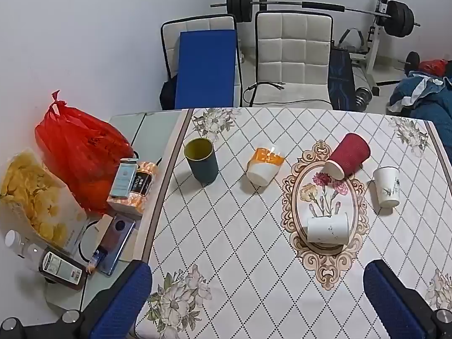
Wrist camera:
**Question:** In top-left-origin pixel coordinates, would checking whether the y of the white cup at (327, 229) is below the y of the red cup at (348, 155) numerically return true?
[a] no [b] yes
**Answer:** [a]

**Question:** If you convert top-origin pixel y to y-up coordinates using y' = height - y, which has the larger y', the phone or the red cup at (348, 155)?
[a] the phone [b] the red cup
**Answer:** [b]

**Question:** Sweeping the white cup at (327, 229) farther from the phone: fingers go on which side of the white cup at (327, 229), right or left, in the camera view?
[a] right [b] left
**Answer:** [b]

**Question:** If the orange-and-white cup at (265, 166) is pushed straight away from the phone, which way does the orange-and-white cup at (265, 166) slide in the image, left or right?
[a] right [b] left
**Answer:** [a]

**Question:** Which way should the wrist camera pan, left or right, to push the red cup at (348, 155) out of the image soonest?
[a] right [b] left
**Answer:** [b]

